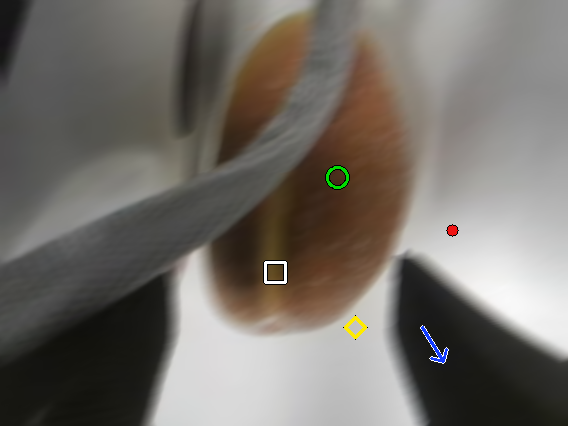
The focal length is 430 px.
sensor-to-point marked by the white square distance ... 13.8 cm
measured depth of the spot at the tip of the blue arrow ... 8.8 cm
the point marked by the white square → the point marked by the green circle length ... 3.6 cm
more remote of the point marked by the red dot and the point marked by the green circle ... the point marked by the red dot
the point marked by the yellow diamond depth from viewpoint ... 19.1 cm
